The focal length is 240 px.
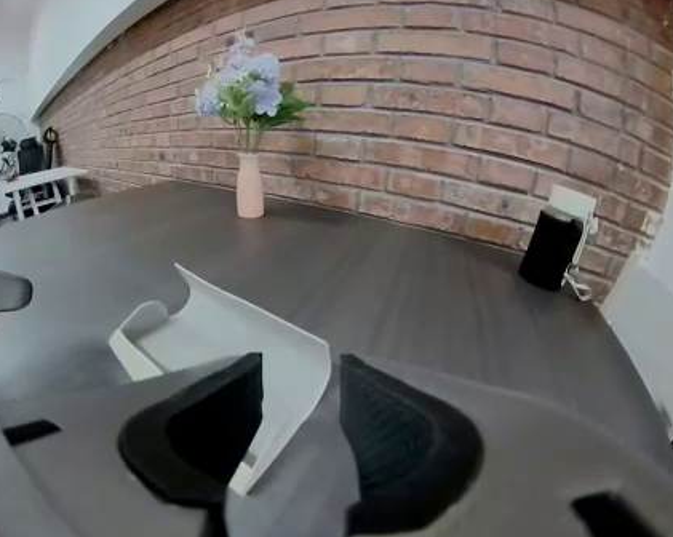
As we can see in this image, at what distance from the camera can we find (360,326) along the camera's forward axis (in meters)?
0.24

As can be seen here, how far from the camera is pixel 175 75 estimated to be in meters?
0.55

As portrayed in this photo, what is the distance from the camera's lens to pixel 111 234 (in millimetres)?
328

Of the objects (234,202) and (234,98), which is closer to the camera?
(234,98)

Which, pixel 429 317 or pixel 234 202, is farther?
pixel 234 202

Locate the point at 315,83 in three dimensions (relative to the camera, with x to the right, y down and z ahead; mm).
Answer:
(-35, -418, 456)

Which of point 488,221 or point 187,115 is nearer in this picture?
point 488,221

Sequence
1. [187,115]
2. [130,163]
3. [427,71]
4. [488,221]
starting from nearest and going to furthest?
[427,71]
[488,221]
[187,115]
[130,163]

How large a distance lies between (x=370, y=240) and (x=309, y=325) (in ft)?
0.79

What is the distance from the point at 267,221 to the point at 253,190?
0.225ft

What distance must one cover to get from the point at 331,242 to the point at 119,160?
1.29m

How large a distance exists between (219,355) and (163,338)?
0.189ft

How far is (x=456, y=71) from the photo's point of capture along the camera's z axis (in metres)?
0.36

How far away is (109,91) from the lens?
0.70 meters

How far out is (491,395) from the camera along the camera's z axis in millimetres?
181

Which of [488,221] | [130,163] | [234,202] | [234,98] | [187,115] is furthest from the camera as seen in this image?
[130,163]

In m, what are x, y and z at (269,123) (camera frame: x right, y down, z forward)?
(-0.121, -0.271, 0.392)

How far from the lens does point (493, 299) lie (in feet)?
1.02

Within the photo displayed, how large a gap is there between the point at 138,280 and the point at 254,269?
0.15m

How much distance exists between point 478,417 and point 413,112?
50.0 cm

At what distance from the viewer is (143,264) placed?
272mm

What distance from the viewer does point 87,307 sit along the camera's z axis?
18.4 cm

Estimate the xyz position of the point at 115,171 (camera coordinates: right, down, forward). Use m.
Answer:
(-1.185, -0.500, 0.916)
